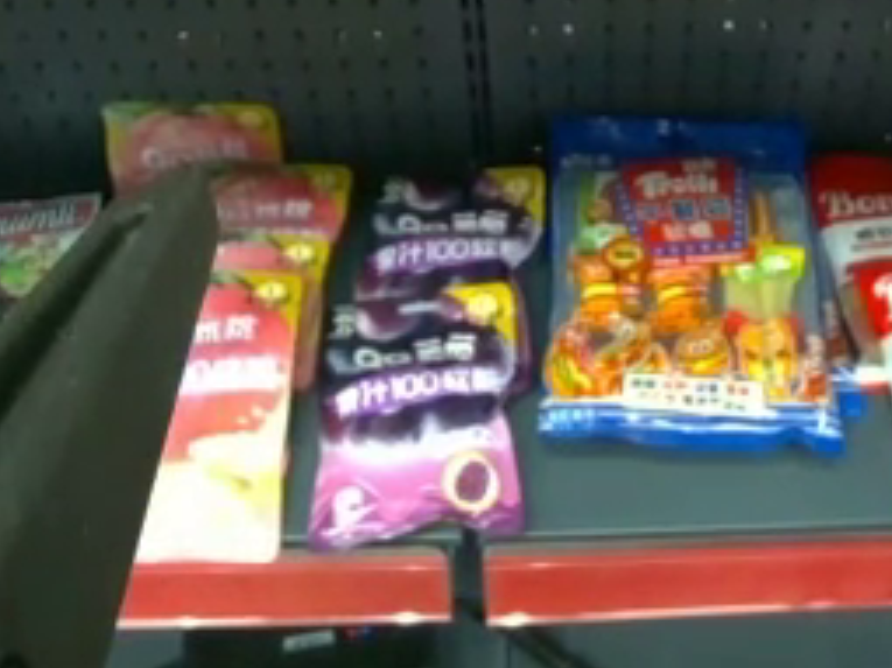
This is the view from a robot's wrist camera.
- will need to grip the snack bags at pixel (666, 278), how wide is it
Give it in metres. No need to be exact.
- Around 0.15 m
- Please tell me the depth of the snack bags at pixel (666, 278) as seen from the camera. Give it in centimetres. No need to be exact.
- Around 65 cm
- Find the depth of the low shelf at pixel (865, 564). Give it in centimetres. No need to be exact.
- Around 59 cm
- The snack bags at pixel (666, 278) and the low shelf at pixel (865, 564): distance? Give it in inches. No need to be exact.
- Around 7 in
